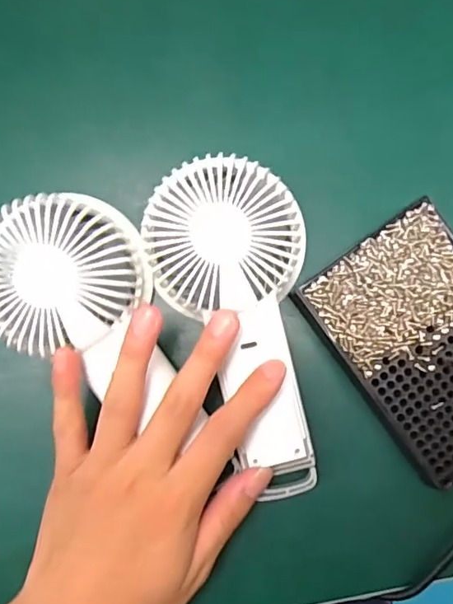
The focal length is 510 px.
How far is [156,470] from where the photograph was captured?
239mm

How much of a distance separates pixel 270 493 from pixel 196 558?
52mm

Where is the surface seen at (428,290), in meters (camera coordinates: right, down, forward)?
(0.110, -0.006, 0.271)

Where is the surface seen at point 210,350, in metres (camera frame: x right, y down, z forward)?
(-0.007, 0.024, 0.243)

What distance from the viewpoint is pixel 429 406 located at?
0.272 meters

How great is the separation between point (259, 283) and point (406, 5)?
21.7 centimetres

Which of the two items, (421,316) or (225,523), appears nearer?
(225,523)

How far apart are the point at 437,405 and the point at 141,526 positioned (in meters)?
0.170

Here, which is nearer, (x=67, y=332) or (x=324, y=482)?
(x=67, y=332)

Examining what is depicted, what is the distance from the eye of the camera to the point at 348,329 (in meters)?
0.270

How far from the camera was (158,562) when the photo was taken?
0.748 ft

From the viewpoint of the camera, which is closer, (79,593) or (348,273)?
(79,593)

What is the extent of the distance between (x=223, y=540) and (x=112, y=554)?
0.055 m

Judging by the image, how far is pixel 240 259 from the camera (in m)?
0.252

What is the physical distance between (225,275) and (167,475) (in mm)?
101

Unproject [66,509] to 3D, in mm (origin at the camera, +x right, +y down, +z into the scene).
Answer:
(-79, 103, 246)

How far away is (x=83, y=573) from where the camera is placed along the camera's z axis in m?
0.229

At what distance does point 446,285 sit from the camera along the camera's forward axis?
0.273 metres

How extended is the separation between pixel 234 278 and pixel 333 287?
0.184ft

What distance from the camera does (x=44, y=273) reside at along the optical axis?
0.249m

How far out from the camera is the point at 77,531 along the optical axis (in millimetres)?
236
